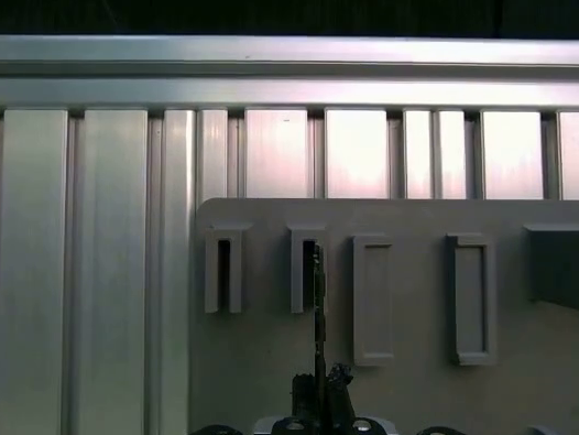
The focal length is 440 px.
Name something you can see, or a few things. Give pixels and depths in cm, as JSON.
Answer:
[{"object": "grey fixture plate", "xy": [554, 378], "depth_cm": 20.9}]

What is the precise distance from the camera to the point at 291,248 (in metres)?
0.19

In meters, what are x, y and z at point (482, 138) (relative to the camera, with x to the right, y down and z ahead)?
(0.097, -0.040, 0.218)

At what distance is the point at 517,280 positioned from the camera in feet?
0.69

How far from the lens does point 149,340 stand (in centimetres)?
20.9

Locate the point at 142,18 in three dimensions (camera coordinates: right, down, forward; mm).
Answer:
(-349, -473, 1015)

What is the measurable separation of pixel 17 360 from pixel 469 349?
0.21 m

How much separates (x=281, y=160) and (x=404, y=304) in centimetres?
9.1

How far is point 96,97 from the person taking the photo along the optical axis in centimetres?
21.1

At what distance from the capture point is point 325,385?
0.15m

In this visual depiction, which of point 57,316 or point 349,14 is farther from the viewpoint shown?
point 349,14

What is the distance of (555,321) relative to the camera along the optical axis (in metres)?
0.21

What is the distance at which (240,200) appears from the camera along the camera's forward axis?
0.21m

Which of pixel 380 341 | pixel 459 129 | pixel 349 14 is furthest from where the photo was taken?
pixel 349 14

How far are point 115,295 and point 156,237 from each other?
3.4cm

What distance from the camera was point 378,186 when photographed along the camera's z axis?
0.21 metres

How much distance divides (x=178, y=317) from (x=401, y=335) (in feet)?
0.35

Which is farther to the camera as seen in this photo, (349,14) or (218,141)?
(349,14)
